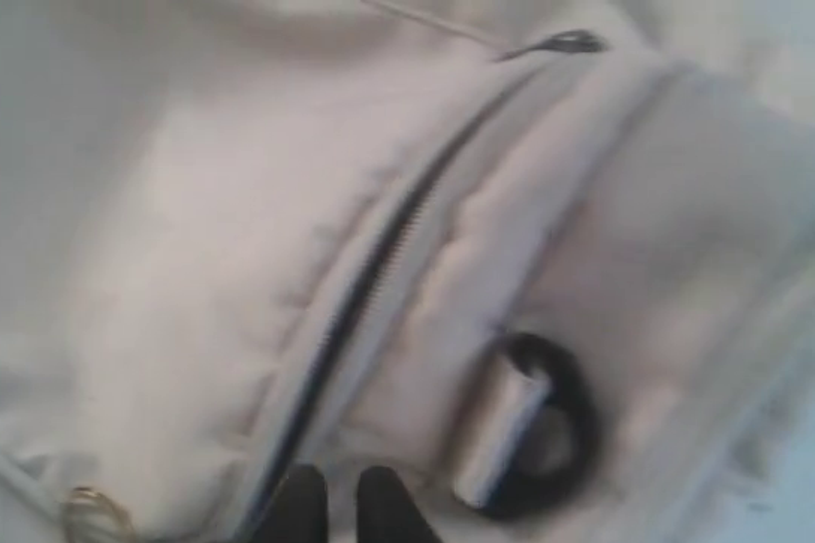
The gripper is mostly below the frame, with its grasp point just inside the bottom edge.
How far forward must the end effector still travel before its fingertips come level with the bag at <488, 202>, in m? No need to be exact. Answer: Roughly 0.08 meters
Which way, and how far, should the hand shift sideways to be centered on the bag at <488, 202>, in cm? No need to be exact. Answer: Right by 4 centimeters
